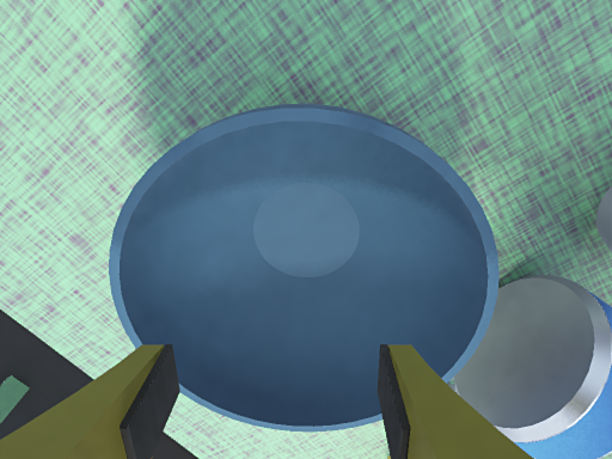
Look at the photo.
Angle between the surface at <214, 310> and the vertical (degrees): 41°
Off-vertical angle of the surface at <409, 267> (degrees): 48°
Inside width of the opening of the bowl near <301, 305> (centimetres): 14.5 cm
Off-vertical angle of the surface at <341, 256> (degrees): 89°
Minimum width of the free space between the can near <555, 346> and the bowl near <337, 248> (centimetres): 3.3 cm
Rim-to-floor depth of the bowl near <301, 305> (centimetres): 6.4 cm
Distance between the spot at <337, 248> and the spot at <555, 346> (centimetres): 11.1 cm
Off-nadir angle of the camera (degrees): 26°
